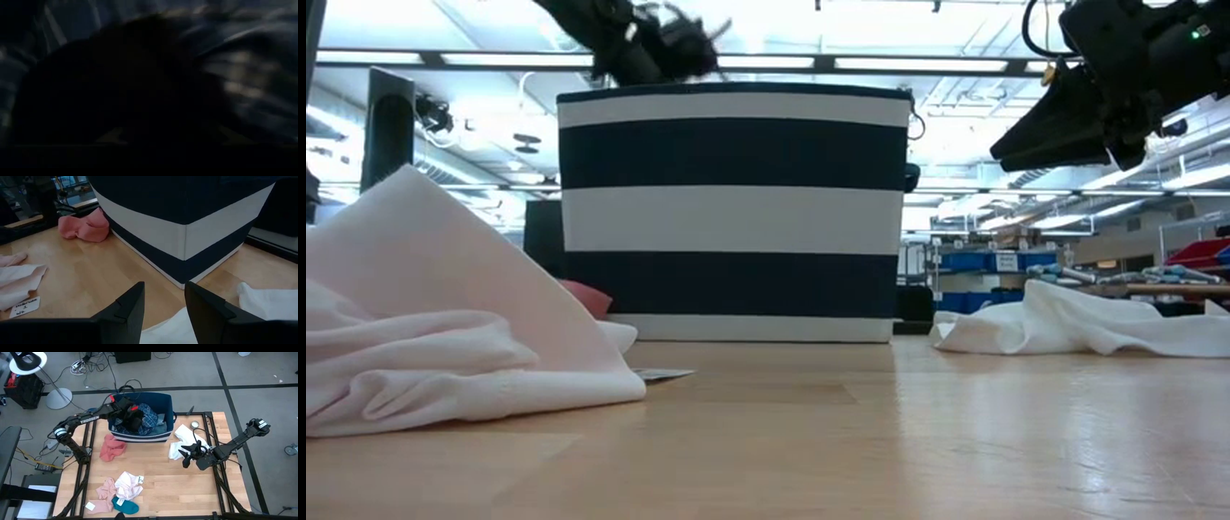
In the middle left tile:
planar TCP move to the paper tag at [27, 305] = left by 259 mm / down by 134 mm
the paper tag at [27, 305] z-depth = 300 mm
